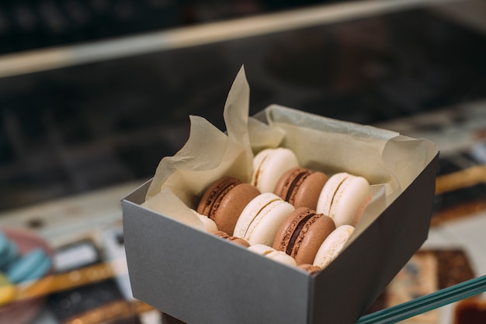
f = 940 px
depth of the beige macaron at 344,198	28.5 inches
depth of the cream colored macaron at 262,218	27.6 inches
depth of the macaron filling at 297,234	27.0 inches
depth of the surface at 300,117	30.9 inches
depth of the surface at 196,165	28.6 inches
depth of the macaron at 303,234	26.9 inches
